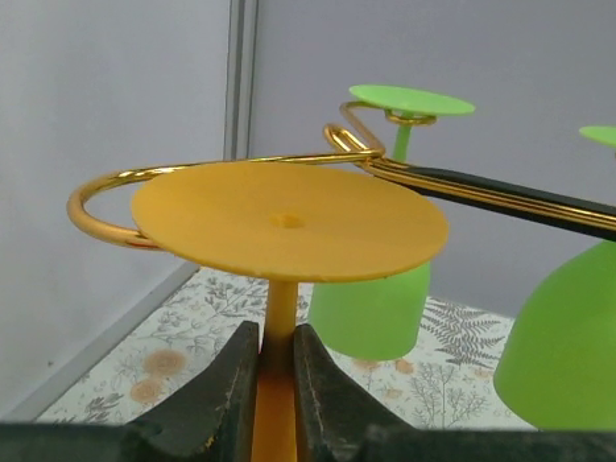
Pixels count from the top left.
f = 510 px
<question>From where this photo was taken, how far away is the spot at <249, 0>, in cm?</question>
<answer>64.0 centimetres</answer>
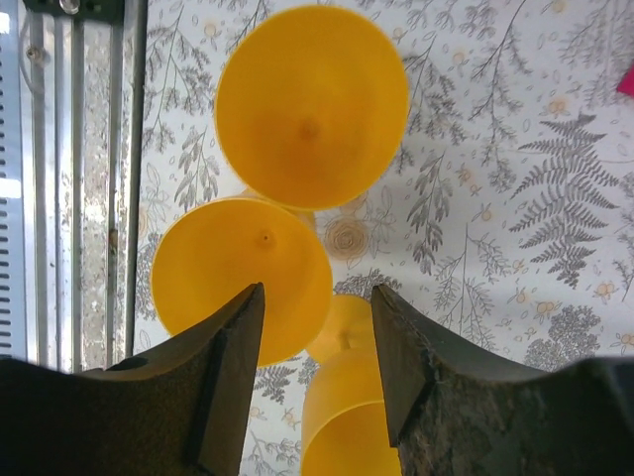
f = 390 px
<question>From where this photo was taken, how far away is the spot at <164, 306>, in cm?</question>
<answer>18.3 centimetres</answer>
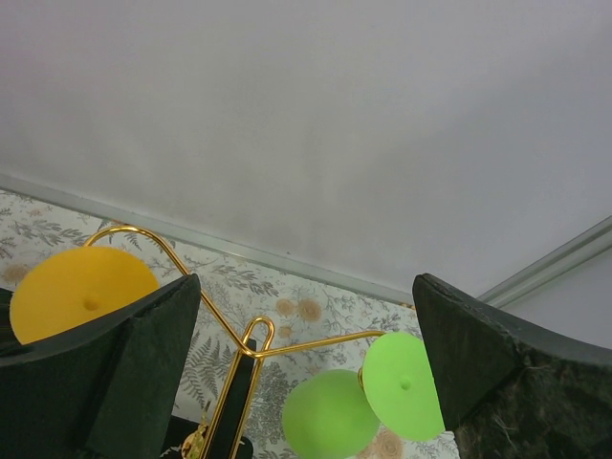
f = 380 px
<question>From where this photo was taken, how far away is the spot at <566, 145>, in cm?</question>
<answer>41.0 centimetres</answer>
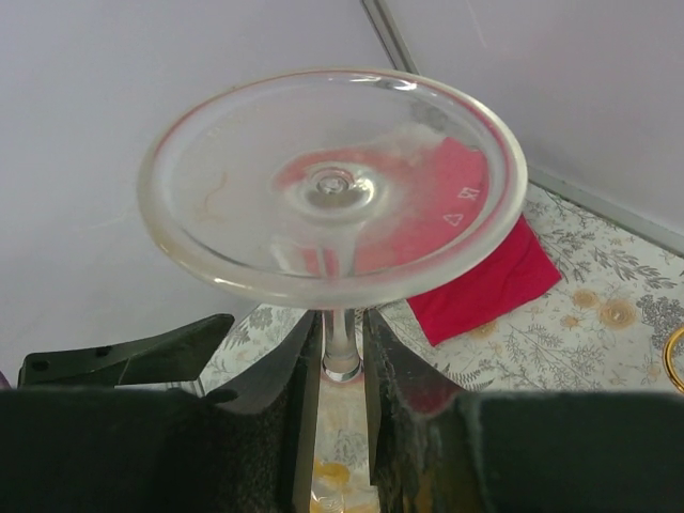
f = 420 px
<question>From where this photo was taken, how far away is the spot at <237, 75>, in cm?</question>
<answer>67.6 centimetres</answer>
